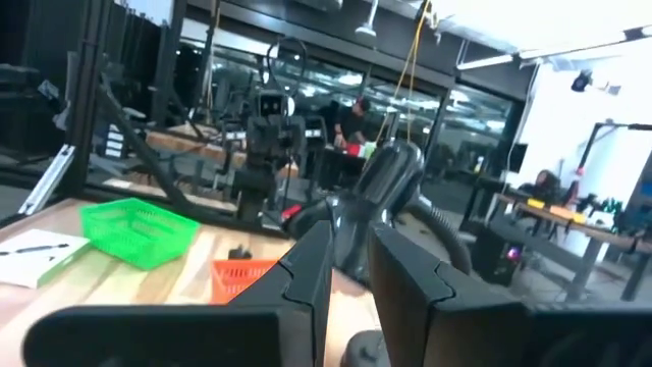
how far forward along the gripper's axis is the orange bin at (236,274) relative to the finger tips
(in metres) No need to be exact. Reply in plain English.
Looking down the gripper's axis, the fingertips are behind the orange bin at (236,274) by 0.30 metres.

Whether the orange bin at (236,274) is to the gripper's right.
No.

